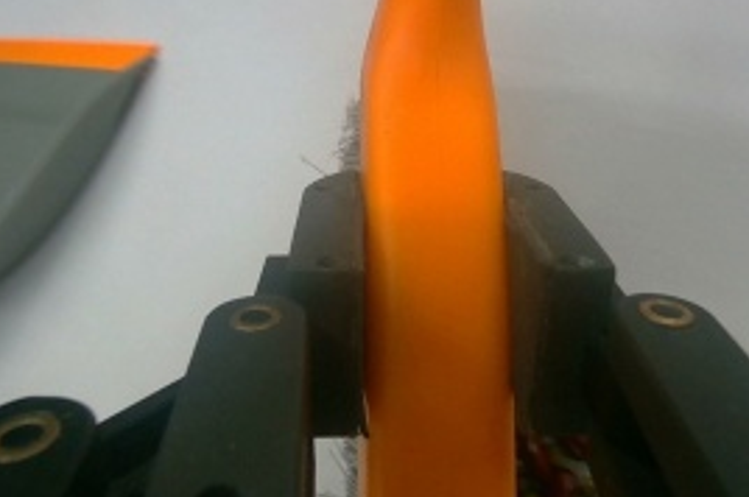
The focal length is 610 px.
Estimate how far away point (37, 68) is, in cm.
27.0
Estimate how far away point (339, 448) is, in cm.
16.2
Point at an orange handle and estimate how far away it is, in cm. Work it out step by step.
Position in the image: (440, 453)
Endpoints: (367, 228), (501, 228)
Apparent size = 501 − 367 = 134 px
Real size ≈ 1.9 cm
Depth = focal length × real size / apparent size = 610 × 1.9 / 134 = 8.6 cm
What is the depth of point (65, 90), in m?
0.258
